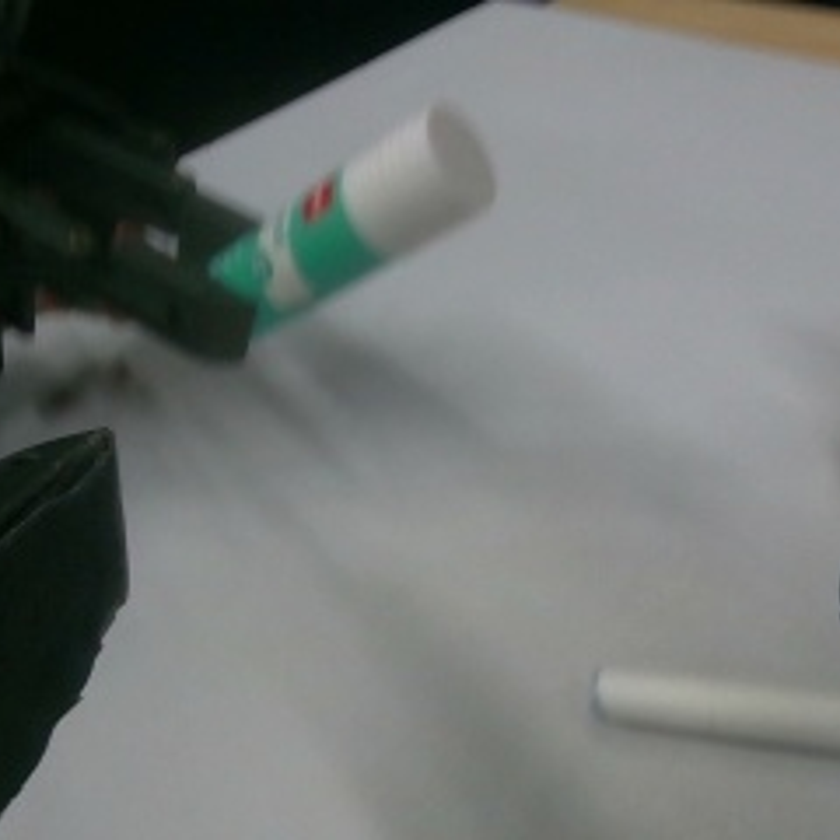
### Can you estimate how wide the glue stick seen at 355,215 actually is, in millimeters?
Approximately 23 mm

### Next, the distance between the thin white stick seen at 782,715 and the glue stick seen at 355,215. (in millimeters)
Approximately 148 mm

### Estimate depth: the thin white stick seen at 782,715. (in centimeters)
Approximately 17.0 cm

